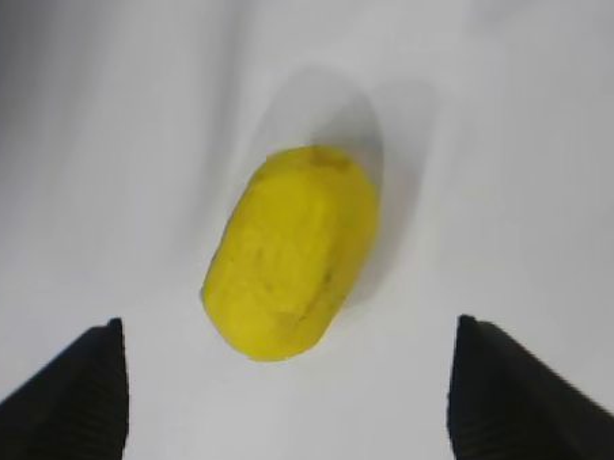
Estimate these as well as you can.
The camera sees the lemon at [291, 251] at a depth of 20.3 centimetres.
The camera sees the point at [260, 170] at a depth of 21.5 centimetres.
The camera sees the point at [594, 391] at a depth of 22.2 centimetres.
